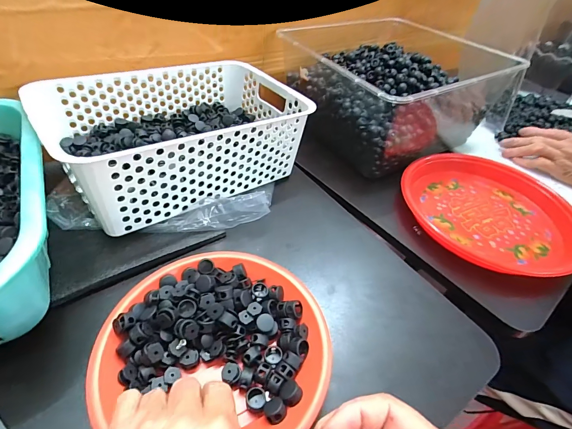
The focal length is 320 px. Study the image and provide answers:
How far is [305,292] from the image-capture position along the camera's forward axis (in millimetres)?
324

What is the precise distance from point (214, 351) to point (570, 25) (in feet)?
5.175

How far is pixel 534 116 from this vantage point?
63.6 cm

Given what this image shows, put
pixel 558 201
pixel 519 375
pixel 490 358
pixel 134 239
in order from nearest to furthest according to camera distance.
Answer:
pixel 490 358, pixel 134 239, pixel 558 201, pixel 519 375

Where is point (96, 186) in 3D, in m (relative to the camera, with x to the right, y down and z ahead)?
(-0.181, -0.027, 0.304)

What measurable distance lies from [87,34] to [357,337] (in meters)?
0.490

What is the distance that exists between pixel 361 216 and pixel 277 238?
0.420 feet

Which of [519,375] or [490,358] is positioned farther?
[519,375]

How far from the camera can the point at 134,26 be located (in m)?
0.432

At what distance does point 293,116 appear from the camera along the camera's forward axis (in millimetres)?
404

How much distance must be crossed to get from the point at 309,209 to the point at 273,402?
0.823ft

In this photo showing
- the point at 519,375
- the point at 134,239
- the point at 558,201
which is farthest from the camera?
the point at 519,375

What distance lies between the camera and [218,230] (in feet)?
1.306

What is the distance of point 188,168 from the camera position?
0.360 metres

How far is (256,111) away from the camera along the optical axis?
1.731ft

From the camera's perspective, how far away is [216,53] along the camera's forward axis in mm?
513

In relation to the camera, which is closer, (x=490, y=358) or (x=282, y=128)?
(x=490, y=358)

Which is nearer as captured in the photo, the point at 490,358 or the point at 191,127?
the point at 490,358

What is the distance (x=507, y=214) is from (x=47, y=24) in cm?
65.4

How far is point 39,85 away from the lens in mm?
385

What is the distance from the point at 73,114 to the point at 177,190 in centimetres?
19.3

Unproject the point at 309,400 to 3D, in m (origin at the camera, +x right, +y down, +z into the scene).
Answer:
(0.019, 0.149, 0.256)

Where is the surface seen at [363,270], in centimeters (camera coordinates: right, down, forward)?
(9.2, 6.6, 37.9)
